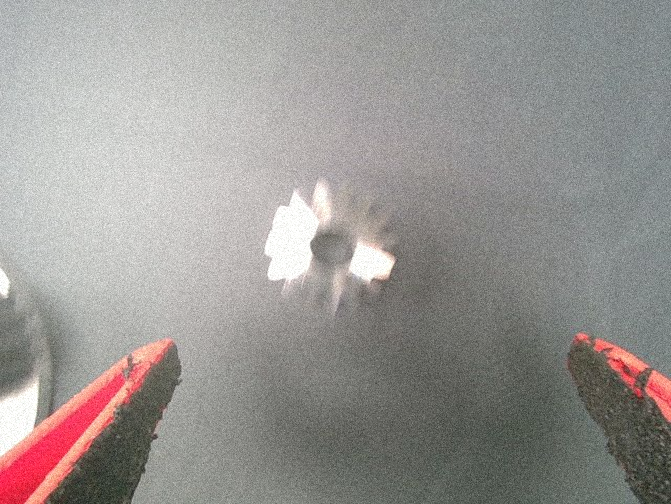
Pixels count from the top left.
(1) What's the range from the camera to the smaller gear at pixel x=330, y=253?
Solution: 149 millimetres.
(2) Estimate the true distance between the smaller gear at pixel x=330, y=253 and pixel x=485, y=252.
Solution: 63 millimetres.
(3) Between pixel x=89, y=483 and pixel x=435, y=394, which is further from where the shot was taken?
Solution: Pixel x=435, y=394.
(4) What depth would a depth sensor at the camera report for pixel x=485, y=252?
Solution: 161 millimetres.
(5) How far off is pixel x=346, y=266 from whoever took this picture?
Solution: 148 millimetres.
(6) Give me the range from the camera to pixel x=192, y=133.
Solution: 151 millimetres.
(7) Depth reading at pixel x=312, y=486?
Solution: 158 millimetres.
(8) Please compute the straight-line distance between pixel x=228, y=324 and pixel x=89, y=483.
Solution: 91 millimetres.
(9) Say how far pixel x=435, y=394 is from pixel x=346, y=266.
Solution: 65 millimetres.
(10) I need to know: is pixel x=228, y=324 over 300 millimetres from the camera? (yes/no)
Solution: No.
